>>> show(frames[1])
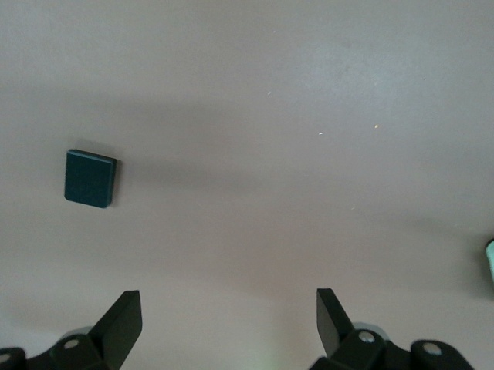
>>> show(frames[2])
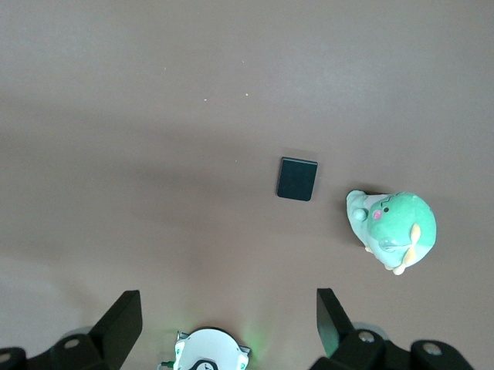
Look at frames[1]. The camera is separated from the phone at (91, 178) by 46.5 cm.
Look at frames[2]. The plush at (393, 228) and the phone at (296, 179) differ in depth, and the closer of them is the plush.
